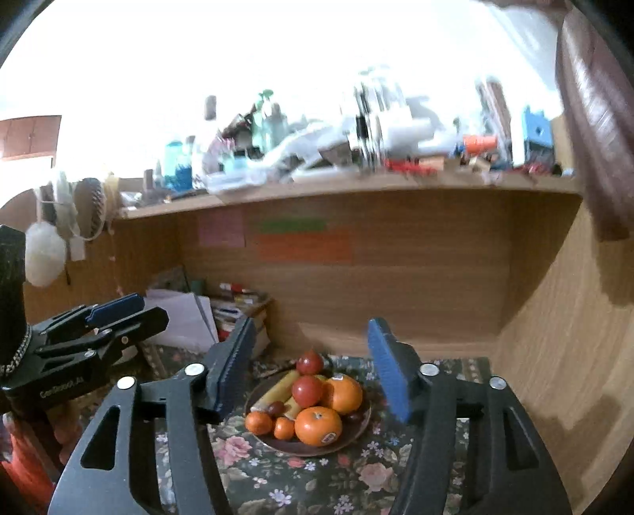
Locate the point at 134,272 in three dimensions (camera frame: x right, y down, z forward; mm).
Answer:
(-412, 22, 467)

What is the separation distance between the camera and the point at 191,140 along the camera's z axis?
34.2 centimetres

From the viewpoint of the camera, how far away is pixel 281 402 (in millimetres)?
313

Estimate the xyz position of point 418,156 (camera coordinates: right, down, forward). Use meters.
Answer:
(0.117, -0.115, 0.230)

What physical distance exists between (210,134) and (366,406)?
1.584 feet

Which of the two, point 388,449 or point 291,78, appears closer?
point 388,449

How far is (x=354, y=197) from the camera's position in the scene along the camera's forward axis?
0.43 m

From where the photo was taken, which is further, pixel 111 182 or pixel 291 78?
pixel 291 78

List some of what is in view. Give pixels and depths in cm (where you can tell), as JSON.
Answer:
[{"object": "dark round plate", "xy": [359, 430], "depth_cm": 27.8}, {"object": "floral cloth", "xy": [309, 483]}, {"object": "cluttered shelf", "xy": [317, 186], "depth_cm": 22.9}]

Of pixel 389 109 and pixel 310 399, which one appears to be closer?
pixel 310 399

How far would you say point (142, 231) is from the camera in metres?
0.49

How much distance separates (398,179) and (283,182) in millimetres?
114

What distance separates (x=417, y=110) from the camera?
0.36 m

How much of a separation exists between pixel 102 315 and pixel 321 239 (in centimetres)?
38.9

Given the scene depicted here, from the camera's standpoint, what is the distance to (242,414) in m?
0.34

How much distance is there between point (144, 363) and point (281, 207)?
45.7 cm

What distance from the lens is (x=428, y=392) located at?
0.07 m

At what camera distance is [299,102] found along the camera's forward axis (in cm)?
42.9
